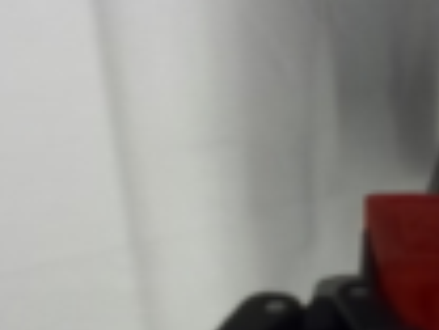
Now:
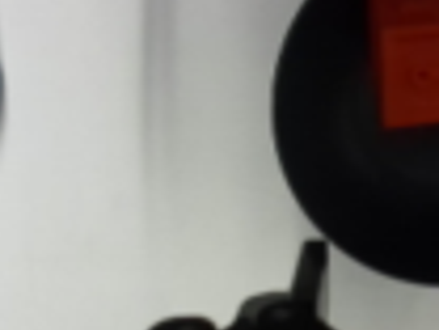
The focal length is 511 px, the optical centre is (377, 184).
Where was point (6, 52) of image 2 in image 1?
out of view
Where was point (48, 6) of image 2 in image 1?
out of view
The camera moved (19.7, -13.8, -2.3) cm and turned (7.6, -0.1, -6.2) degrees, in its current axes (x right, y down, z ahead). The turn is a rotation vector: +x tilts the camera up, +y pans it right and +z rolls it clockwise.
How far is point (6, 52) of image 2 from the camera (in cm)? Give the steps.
In image 1: out of view, so can't triangulate
Depth by eye ≈ 28.9 cm
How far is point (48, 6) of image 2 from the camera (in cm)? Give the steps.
In image 1: out of view, so can't triangulate
Depth by eye ≈ 28.6 cm
